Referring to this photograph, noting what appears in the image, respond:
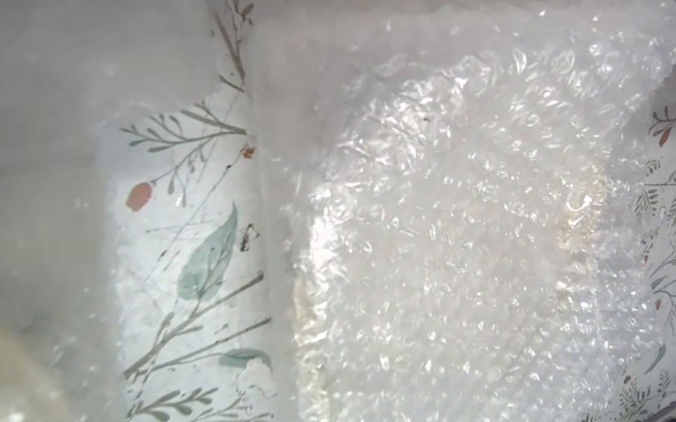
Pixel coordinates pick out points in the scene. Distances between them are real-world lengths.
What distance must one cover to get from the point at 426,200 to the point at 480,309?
0.173ft

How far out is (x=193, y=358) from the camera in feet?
0.552

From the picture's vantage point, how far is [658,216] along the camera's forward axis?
28.0cm

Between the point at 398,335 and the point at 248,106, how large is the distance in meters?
0.086

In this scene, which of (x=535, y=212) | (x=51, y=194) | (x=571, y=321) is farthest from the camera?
(x=571, y=321)

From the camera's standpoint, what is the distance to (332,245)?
147 mm

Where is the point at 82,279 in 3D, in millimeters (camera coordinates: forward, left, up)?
(143, 68, -17)

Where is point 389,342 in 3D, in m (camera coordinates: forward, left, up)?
(0.168, -0.018, -0.041)

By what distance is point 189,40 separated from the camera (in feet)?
0.432

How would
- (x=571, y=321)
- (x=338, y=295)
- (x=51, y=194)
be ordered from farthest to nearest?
(x=571, y=321), (x=338, y=295), (x=51, y=194)

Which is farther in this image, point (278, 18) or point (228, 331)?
point (228, 331)

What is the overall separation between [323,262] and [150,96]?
63mm

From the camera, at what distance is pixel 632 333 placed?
0.229 meters

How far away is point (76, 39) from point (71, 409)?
0.324ft

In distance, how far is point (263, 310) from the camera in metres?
0.172

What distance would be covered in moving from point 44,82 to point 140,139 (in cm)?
2.4

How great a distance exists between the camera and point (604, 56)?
136mm

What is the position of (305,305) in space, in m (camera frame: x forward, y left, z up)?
(0.150, 0.009, -0.026)

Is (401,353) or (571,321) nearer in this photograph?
(401,353)

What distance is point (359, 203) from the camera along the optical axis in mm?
144

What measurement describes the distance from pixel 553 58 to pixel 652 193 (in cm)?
18.3

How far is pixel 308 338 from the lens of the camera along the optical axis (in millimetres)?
154

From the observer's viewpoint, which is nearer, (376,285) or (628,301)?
(376,285)
